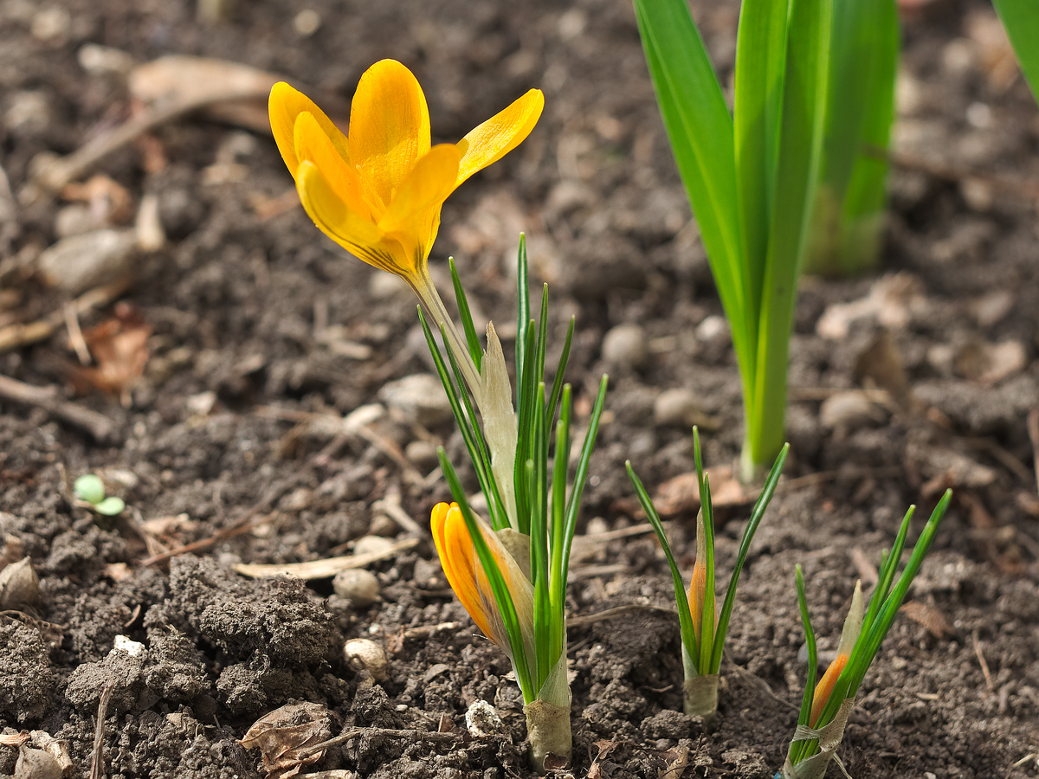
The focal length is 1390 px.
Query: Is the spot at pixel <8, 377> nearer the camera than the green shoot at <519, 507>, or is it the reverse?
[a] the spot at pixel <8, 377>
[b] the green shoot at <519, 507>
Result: b
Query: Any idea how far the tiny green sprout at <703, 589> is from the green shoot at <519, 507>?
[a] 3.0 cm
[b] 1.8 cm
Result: a
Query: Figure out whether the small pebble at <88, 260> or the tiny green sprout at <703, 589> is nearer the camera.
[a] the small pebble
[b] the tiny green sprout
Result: b
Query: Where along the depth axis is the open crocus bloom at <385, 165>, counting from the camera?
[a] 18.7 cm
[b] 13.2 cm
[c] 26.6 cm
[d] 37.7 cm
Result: a
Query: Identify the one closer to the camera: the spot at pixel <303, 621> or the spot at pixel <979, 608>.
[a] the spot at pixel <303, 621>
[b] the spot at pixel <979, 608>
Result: a
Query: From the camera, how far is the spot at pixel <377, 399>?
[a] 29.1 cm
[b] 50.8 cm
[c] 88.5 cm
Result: a
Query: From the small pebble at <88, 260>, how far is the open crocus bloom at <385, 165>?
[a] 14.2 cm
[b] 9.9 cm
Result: a
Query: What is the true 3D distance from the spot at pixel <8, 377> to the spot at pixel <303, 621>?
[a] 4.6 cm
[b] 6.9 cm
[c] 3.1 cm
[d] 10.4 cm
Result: d
